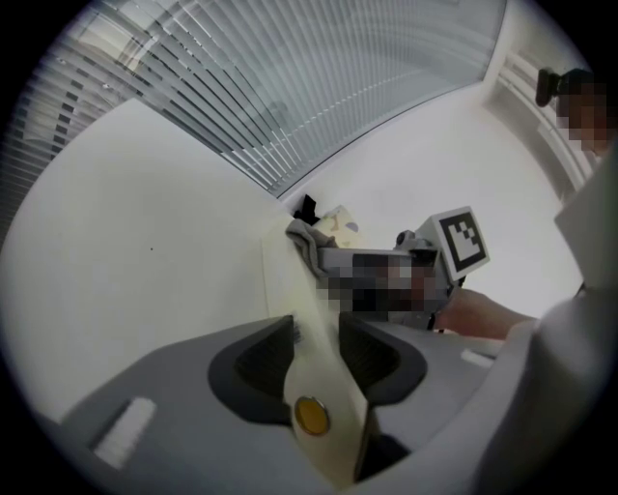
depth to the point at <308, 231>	162 millimetres
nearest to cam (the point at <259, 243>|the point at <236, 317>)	the point at <236, 317>
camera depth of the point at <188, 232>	110 millimetres
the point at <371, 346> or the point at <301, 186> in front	the point at <371, 346>
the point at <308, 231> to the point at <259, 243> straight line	95 millimetres
